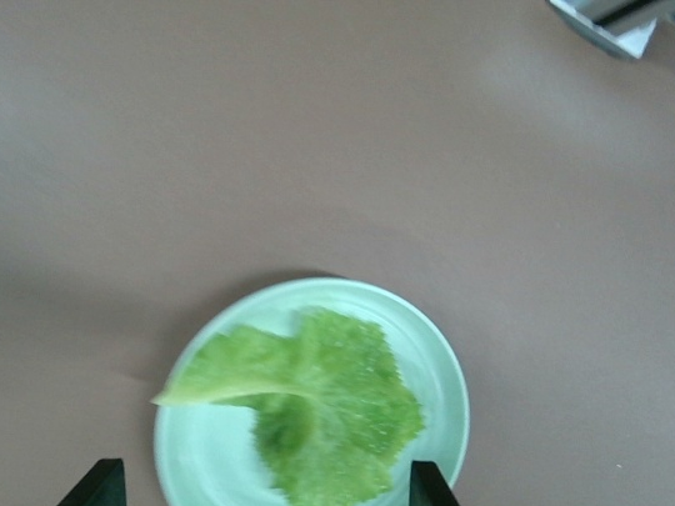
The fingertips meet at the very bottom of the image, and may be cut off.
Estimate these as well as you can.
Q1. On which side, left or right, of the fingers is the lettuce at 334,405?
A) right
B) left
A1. A

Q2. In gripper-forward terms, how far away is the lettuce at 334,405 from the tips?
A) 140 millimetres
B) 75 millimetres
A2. A

